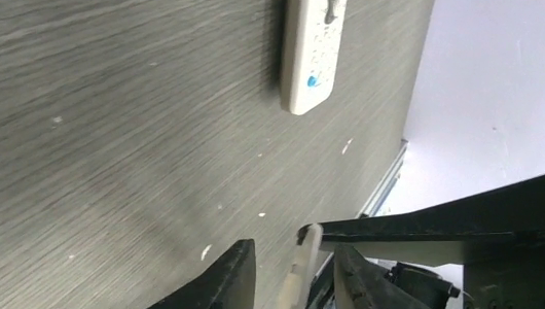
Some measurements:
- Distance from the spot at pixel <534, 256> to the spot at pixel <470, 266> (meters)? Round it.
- ~0.03 meters
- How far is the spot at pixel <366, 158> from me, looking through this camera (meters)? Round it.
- ~0.54 meters
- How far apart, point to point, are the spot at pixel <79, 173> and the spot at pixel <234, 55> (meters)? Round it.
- ~0.10 meters
